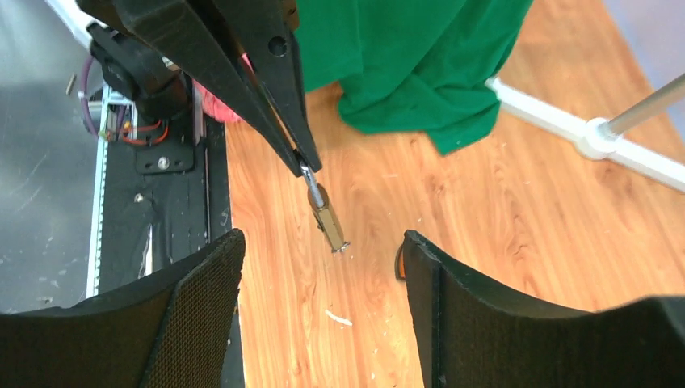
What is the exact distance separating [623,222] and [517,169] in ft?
0.539

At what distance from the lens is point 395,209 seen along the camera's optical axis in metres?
0.455

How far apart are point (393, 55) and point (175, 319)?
1.362 feet

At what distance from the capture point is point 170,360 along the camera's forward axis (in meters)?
0.078

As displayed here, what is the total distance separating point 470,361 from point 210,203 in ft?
1.344

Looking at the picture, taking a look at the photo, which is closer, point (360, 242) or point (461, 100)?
point (360, 242)

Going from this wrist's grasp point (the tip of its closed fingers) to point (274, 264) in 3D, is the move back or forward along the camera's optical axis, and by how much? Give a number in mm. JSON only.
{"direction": "forward", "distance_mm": 264}

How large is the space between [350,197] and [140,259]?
0.259m

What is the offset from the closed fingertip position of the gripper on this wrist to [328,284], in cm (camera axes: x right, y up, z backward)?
(-0.7, -9.0, -26.3)

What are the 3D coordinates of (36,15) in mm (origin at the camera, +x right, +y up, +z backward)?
(-435, 254, -496)

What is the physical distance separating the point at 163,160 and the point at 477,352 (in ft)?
1.469

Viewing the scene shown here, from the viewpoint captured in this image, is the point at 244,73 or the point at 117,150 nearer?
the point at 244,73

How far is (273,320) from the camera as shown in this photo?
39.1 cm

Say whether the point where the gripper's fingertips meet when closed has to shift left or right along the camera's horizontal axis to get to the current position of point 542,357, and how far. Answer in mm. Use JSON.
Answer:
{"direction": "right", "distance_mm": 36}

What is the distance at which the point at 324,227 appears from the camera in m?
0.212

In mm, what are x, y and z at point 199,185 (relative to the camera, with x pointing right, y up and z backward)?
(-175, 8, -437)

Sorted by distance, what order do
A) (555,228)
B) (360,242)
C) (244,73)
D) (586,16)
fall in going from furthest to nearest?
(586,16)
(555,228)
(360,242)
(244,73)

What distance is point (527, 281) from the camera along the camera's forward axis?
440 millimetres

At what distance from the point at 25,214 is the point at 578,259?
687 mm

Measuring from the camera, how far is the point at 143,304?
0.070m

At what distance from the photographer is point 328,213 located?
0.208m

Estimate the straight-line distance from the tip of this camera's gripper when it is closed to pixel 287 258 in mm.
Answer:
281

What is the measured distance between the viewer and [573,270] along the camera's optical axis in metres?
0.453

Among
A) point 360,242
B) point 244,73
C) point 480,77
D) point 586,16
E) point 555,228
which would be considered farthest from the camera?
point 586,16

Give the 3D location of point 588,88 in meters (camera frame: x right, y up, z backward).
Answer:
(0.413, 0.172, -0.570)

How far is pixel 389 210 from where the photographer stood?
454 millimetres

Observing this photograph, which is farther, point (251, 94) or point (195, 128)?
point (195, 128)
